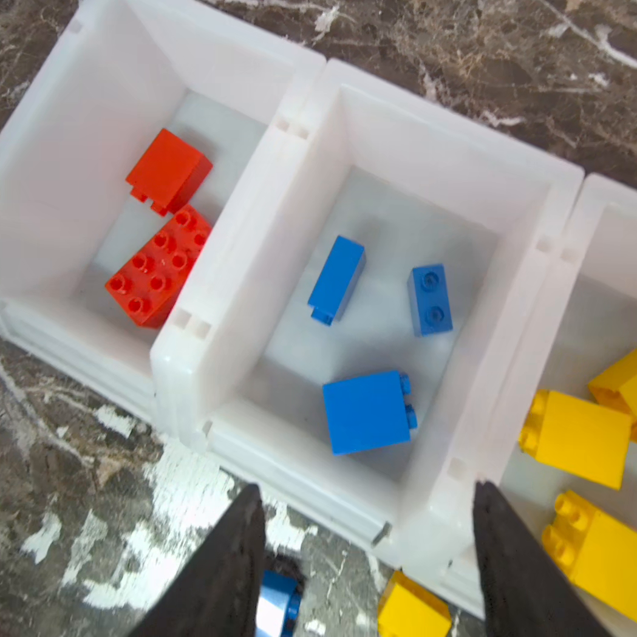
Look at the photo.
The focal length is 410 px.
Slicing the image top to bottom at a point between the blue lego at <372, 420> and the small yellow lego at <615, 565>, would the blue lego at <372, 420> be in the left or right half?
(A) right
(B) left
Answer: (B) left
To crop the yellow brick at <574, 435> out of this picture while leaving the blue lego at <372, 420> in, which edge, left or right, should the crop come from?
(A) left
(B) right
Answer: (B) right
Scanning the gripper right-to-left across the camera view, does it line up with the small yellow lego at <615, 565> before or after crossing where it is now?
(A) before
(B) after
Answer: (A) before
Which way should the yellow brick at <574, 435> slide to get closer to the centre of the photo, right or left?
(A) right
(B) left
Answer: (B) left
